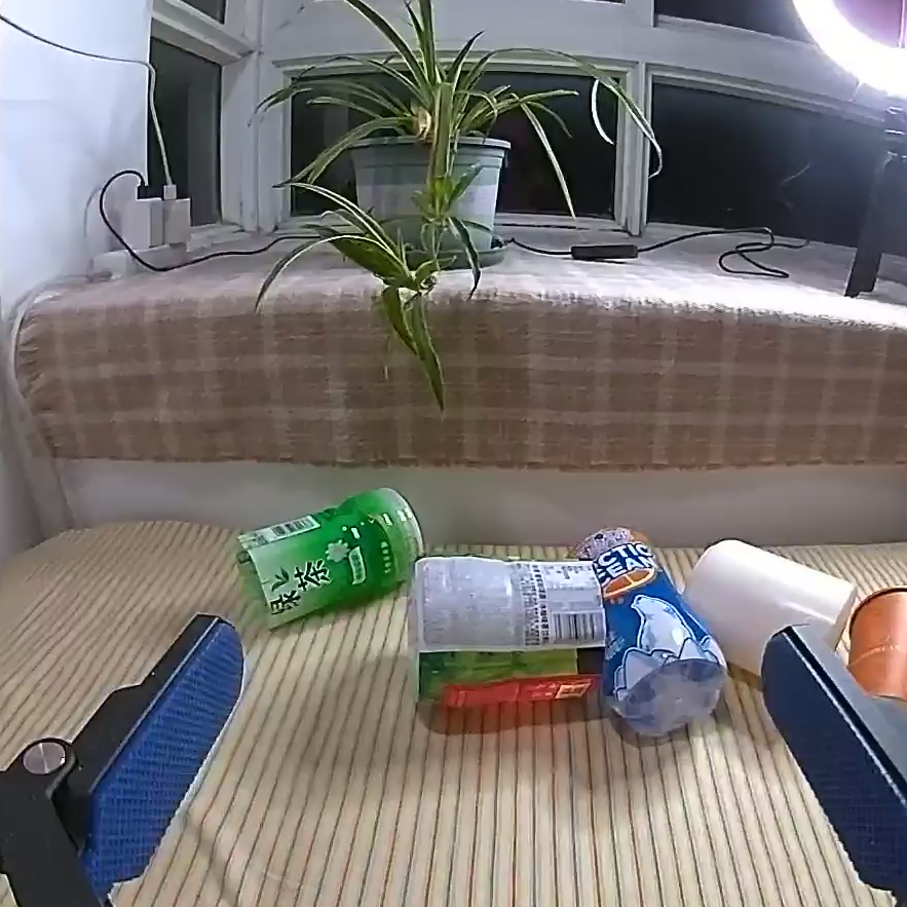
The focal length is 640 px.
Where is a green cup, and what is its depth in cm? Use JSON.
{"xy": [331, 559], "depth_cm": 38.7}
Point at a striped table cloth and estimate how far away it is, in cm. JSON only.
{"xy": [495, 877], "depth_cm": 23.4}
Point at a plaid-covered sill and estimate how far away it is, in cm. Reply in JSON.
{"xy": [526, 374], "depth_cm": 45.3}
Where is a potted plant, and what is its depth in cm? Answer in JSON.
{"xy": [428, 184], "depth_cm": 38.6}
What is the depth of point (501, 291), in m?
0.437
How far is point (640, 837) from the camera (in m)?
0.253
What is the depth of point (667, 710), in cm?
29.9
